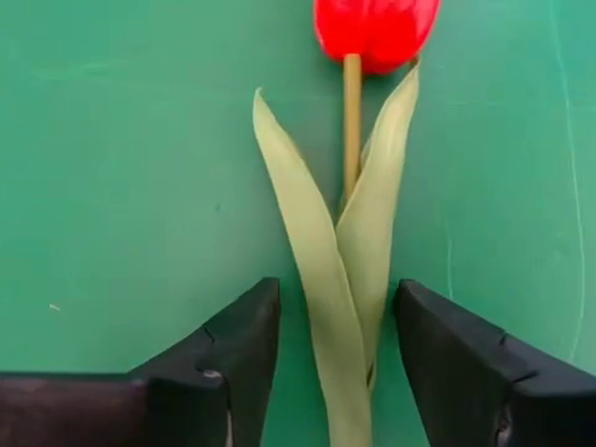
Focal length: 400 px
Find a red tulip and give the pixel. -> (375, 27)
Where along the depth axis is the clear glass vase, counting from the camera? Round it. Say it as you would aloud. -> no clear glass vase visible
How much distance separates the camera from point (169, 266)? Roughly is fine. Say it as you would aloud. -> one hundred eight millimetres
